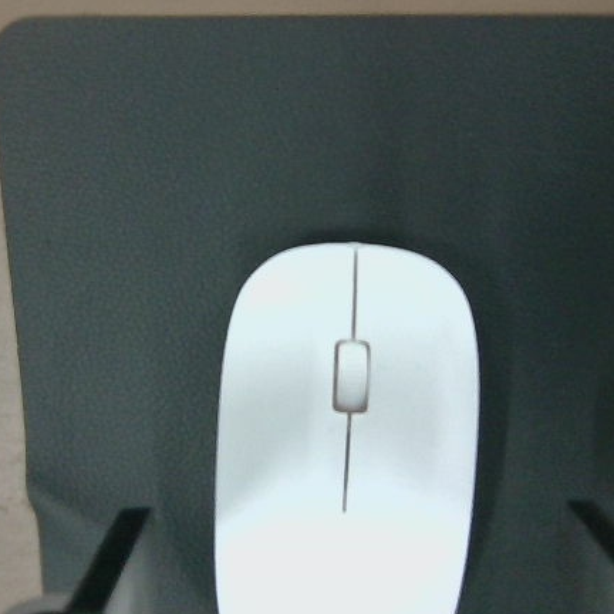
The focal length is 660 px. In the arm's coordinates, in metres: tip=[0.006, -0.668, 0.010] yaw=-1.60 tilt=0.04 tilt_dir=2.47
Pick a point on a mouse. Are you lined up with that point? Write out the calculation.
Mouse: at (347, 438)
Spot straight below the gripper: (352, 519)
Gap right in the image ≈ -0.002 m
Gap up in the image ≈ 0.024 m
Image right, in the arm's axes = (cos(yaw), sin(yaw)) = (cos(-1.60), sin(-1.60)) = (-0.029, -1.000)
Image up, in the arm's axes = (-sin(yaw), cos(yaw)) = (1.000, -0.029)
Move = gap right · image right + gap up · image up = -0.002 · (-0.029, -1.000) + 0.024 · (1.000, -0.029) = (0.024, 0.001) m
Goal = tip + move = (0.006, -0.668) + (0.024, 0.001) = (0.030, -0.667) m
Distance to move = √(0.024² + 0.001²) = 0.024 m
Lined up (within 0.02 m)? 0.024 ≥ 0.02, so no
